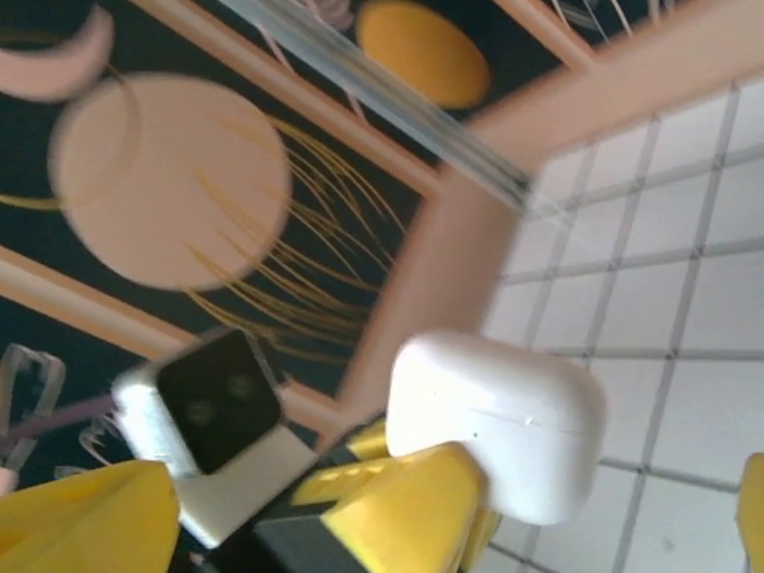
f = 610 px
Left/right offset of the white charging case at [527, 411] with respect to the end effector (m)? right by 0.018 m
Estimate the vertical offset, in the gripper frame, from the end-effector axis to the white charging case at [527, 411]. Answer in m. down by 0.026 m
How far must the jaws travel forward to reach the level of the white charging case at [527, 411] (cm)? roughly 4.9 cm
